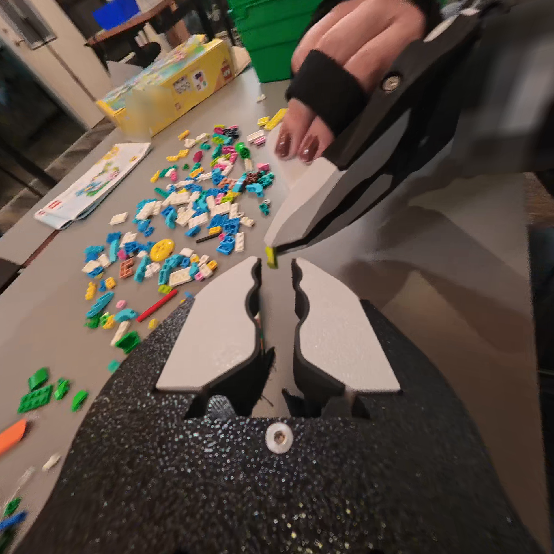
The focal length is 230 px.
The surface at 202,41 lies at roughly 49 cm from the camera.
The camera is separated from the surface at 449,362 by 14 cm.
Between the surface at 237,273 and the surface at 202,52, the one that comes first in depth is the surface at 237,273.
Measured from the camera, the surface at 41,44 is 205 cm away.
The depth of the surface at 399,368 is 7 cm.
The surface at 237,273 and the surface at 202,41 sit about 63 cm from each other.
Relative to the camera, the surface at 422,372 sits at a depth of 7 cm.
